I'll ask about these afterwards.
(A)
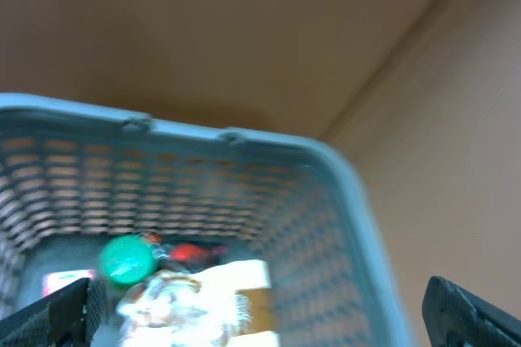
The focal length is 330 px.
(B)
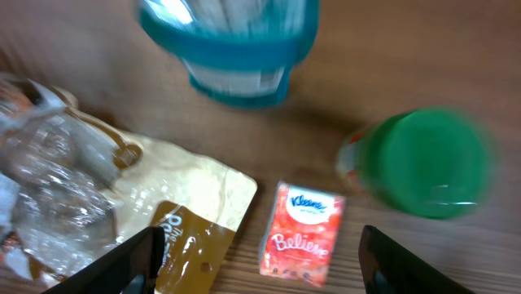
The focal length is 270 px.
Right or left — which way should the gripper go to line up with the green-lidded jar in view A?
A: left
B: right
A
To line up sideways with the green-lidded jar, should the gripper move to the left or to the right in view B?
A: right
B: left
A
